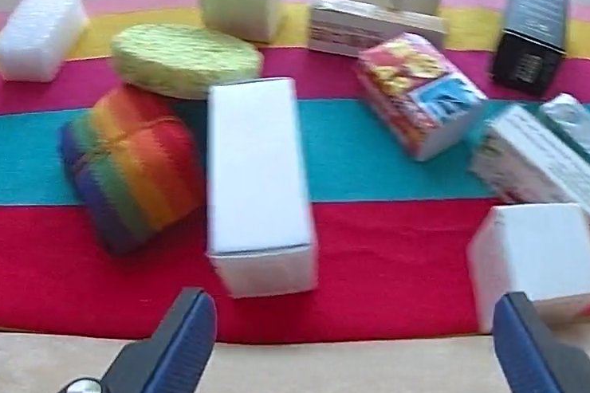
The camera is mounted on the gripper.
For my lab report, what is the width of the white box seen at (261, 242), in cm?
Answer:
About 3.7 centimeters across.
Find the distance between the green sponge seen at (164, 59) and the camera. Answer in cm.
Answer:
Estimated at 20.6 centimeters.
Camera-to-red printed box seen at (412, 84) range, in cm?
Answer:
I'd estimate 23.3 centimeters.
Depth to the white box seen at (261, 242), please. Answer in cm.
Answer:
It's 16.5 centimeters away.
